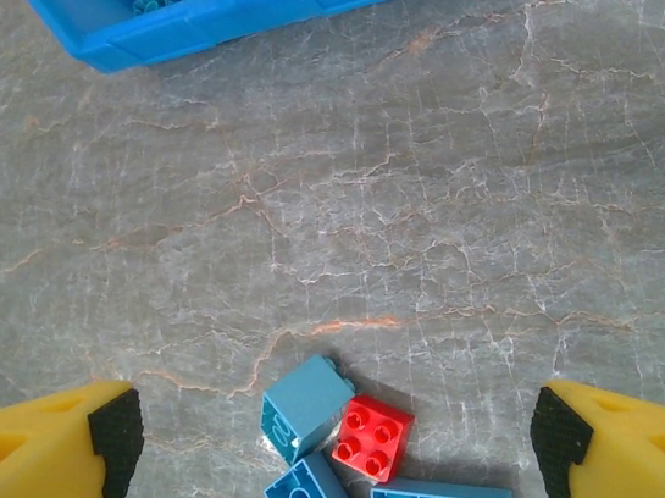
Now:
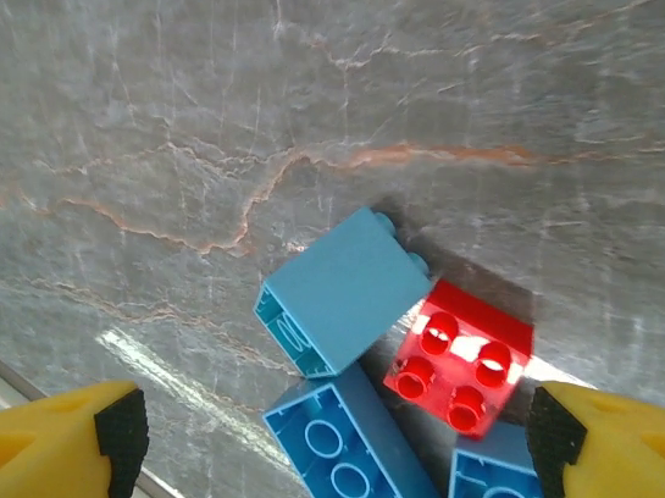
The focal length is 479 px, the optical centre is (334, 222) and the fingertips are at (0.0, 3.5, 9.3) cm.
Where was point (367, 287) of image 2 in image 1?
[318, 394]
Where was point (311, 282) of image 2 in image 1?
[289, 391]
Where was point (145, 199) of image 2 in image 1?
[196, 366]
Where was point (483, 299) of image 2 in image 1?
[385, 402]
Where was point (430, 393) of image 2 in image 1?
[355, 456]
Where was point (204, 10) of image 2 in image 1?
[235, 258]
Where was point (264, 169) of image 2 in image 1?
[266, 340]
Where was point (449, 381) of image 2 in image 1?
[366, 448]
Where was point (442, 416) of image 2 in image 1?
[364, 471]
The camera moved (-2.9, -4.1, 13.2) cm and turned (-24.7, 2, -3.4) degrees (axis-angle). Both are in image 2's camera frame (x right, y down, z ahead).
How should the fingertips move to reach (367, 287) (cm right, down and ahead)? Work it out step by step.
Same point in image 1: (318, 394)
Lens distortion: small
With the camera's turn undone = (318, 394) rotated by (24.7, -2, 3.4) degrees = (299, 179)
Parallax in y = 179 - 287 = -108 px
Pixels from centre = 179 - 222 = -43 px
Depth = (focal length * move down - pixels from centre * move ahead) / parallax = (479 * (-4.1) - (-43) * 13.2) / (-108) = (-1963.9 - (-567.6)) / (-108) = -1396.3 / (-108) = 12.9 cm
Right of the camera = (x - centre x) * depth / focal length = (367 - 334) * 12.9 / 479 = 0.9 cm
Down from the camera = (y - centre y) * depth / focal length = (287 - 222) * 12.9 / 479 = 1.8 cm
From the fingertips = (right, down, depth) - fingertips = (0.9, 1.8, 12.9) - (0.0, 3.5, 9.3) = (0.9, -1.7, 3.6) cm
Between the fingers? no
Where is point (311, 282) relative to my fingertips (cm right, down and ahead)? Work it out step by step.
Same point in image 1: (289, 391)
Lens distortion: small
With the camera's turn undone = (289, 391) rotated by (24.7, -2, 3.4) degrees = (271, 175)
Parallax in y = 175 - 282 = -107 px
Pixels from centre = 175 - 222 = -47 px
Depth = (focal length * move down - pixels from centre * move ahead) / parallax = (479 * (-4.1) - (-47) * 13.2) / (-107) = (-1963.9 - (-620.4)) / (-107) = -1343.5 / (-107) = 12.6 cm
Right of the camera = (x - centre x) * depth / focal length = (311 - 334) * 12.6 / 479 = -0.6 cm
Down from the camera = (y - centre y) * depth / focal length = (282 - 222) * 12.6 / 479 = 1.6 cm
From the fingertips = (right, down, depth) - fingertips = (-0.6, 1.6, 12.6) - (0.0, 3.5, 9.3) = (-0.6, -1.9, 3.3) cm
Between the fingers? no
